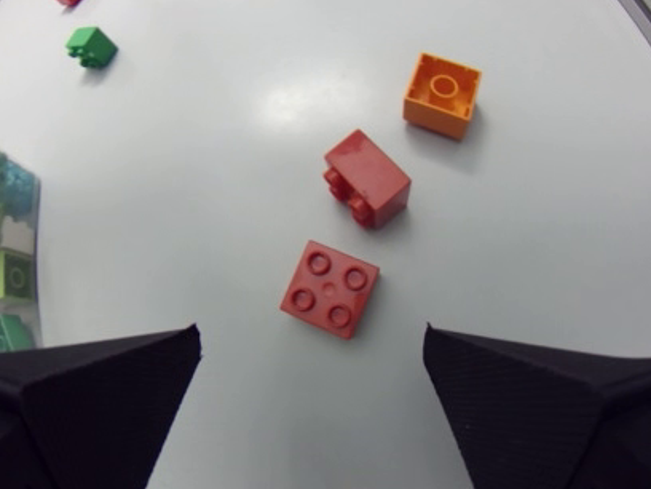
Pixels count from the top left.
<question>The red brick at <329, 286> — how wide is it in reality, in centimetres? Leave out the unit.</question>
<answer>3.2</answer>
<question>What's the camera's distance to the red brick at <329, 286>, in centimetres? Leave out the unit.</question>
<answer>14.3</answer>
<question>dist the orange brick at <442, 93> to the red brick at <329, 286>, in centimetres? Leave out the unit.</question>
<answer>10.8</answer>
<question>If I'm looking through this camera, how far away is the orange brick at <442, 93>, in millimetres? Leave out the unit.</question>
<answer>158</answer>
